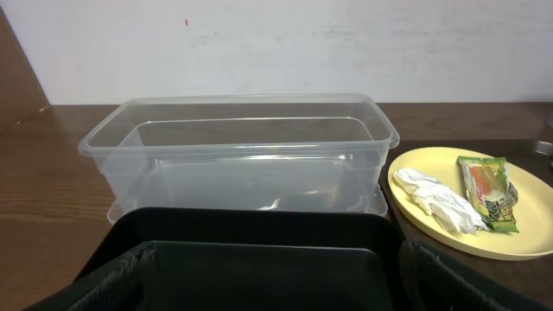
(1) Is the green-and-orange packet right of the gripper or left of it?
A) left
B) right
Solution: B
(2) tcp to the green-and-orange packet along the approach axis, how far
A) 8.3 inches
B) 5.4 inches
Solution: A
